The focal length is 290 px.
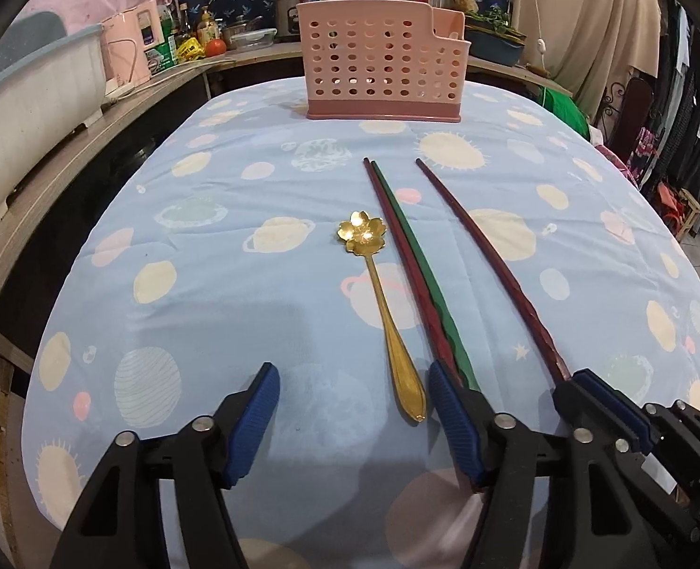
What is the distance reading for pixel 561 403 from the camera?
10.2 cm

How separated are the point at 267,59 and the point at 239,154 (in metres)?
0.547

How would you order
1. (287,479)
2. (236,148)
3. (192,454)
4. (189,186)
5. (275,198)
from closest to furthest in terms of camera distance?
(192,454), (287,479), (275,198), (189,186), (236,148)

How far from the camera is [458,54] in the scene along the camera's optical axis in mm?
224

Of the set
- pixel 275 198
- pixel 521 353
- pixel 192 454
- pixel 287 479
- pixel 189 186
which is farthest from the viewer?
pixel 189 186

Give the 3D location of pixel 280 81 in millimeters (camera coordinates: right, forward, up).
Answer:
(-135, 448, 392)

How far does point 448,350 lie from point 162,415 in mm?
142

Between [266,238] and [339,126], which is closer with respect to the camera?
[266,238]

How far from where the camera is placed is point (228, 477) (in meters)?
0.060

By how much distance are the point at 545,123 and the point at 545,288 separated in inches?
15.15

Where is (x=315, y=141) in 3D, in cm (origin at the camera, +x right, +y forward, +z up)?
(-3.3, 25.4, 13.8)

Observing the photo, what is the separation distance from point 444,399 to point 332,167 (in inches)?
7.62

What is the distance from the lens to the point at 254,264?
0.164 metres

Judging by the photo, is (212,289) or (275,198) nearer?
(212,289)

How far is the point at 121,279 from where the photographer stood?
6.31 inches

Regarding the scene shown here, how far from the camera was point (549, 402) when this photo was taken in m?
0.108

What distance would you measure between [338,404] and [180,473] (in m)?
0.075

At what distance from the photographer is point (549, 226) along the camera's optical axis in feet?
0.594

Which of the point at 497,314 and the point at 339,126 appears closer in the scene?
the point at 497,314

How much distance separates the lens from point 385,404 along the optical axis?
11.6 centimetres

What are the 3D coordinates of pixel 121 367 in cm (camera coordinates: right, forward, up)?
(-13.1, 12.2, -4.7)

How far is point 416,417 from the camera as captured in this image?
107mm

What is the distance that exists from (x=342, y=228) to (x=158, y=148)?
1.066ft
